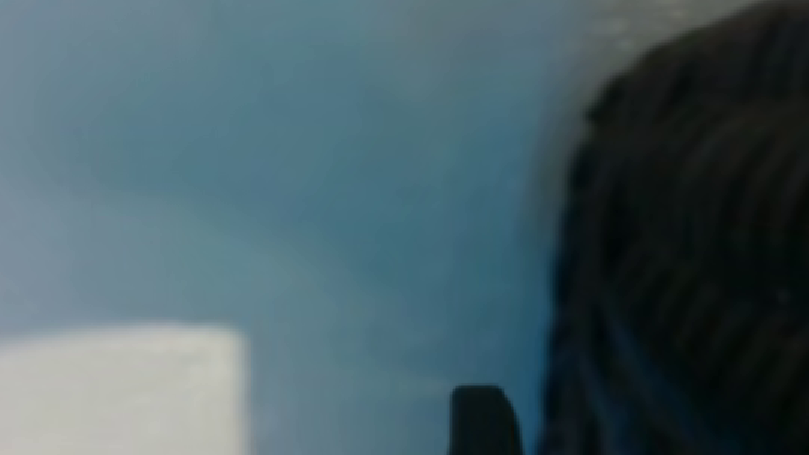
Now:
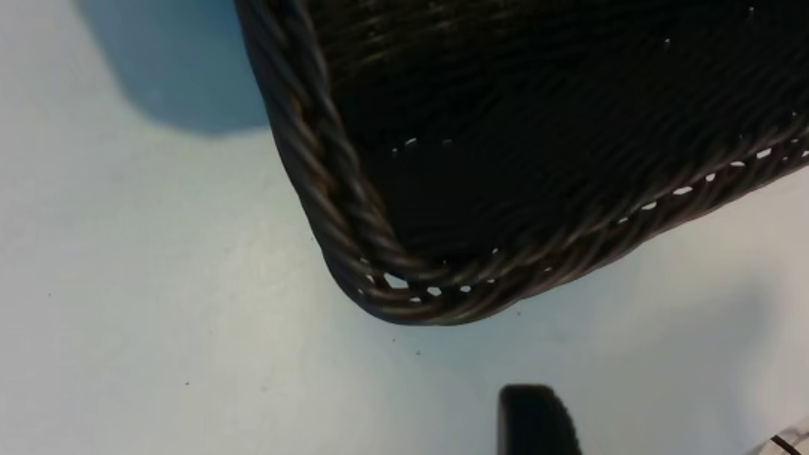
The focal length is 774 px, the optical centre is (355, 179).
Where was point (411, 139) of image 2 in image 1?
out of view
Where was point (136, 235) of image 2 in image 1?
out of view
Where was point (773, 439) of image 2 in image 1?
out of view
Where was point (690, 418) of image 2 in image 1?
out of view
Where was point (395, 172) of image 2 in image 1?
out of view
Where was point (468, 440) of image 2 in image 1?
out of view
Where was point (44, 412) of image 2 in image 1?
out of view
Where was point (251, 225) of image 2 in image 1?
out of view
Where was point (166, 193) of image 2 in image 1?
out of view
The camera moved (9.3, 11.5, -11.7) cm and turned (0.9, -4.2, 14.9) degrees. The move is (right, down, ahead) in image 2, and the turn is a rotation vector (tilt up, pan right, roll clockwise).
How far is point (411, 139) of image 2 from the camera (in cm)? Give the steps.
Match in image 1: out of view, so can't triangulate
Depth ≈ 26.3 cm
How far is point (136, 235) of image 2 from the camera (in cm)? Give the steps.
Match in image 1: out of view, so can't triangulate
Depth ≈ 25.6 cm
